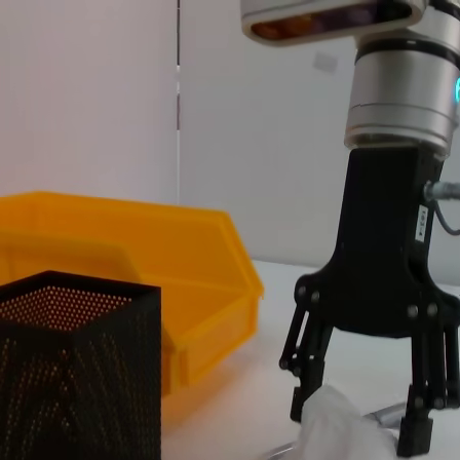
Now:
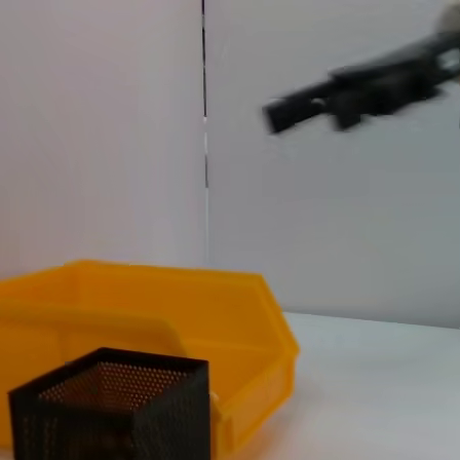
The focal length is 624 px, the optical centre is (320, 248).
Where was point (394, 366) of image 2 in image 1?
hidden
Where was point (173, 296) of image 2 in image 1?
[134, 230]
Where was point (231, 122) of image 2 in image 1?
[206, 61]
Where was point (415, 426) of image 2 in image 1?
[377, 370]
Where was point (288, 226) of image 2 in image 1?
[261, 172]
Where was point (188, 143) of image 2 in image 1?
[160, 79]
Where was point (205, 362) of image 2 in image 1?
[158, 289]
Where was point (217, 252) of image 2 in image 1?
[188, 196]
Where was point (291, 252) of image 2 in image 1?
[263, 199]
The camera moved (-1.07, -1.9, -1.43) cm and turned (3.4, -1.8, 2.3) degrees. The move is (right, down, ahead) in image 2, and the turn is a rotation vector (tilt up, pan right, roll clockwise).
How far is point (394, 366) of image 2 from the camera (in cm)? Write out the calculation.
Same point in image 1: hidden, so can't triangulate
Estimated depth ≈ 65.4 cm
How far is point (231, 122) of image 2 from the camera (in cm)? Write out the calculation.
Same point in image 1: (206, 61)
Lens distortion: small
With the camera's turn undone = (206, 61) rotated by (-3.4, 1.8, -2.3) degrees = (221, 106)
Disparity in y = 106 - 122 = -16 px
Pixels from centre = 106 - 248 = -142 px
Depth = (focal length × move down - pixels from centre × move ahead) / disparity = (624 × (-1.9) - (-142) × (-1.43)) / (-16) = (-1185.6 - 203.06) / (-16) = -1388.66 / (-16) = 86.8 cm
